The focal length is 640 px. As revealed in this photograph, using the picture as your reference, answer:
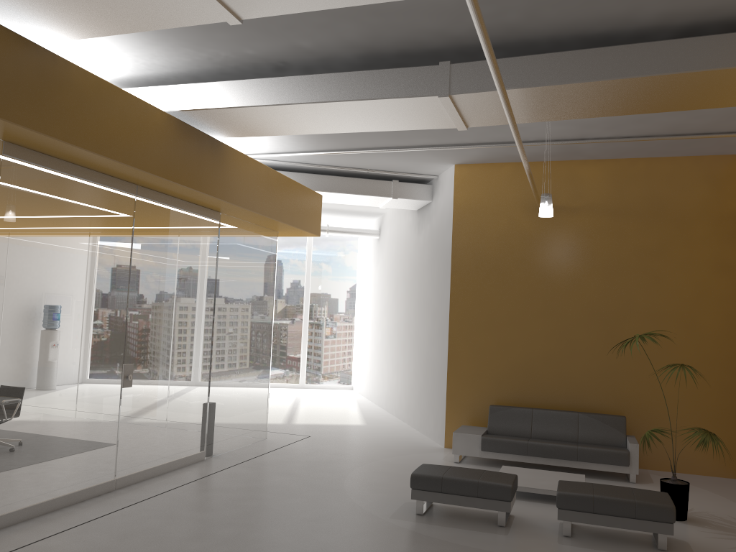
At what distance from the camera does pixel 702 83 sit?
5445 millimetres

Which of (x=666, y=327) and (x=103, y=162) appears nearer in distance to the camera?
(x=103, y=162)

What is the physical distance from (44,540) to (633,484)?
6708 millimetres

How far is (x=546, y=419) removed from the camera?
9.12 meters

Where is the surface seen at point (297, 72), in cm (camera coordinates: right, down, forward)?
(-75, -216, 677)

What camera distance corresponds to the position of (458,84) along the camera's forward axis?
5834 mm

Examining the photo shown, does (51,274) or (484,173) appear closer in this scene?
(51,274)

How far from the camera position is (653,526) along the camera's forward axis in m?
5.65

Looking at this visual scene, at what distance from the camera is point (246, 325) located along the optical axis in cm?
935

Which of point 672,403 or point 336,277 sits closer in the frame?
point 672,403

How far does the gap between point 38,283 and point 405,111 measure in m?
3.81

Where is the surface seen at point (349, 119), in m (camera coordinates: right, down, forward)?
(-0.19, -1.65, 6.75)

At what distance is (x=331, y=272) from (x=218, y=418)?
31.4 ft

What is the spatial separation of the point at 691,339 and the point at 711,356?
1.14 ft

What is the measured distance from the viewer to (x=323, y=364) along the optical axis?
58.2 ft

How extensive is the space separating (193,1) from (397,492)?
17.6ft

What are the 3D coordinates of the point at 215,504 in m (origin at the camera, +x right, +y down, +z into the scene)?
(-1.53, 2.30, 6.40)

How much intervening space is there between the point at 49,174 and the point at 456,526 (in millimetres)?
5027

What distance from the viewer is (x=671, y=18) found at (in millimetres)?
5241

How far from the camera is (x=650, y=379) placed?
9.12 meters

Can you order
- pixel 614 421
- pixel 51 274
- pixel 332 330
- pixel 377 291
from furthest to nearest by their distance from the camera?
pixel 332 330, pixel 377 291, pixel 614 421, pixel 51 274

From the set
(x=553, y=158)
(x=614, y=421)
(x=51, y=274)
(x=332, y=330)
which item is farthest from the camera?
(x=332, y=330)

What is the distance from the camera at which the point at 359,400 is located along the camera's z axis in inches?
608
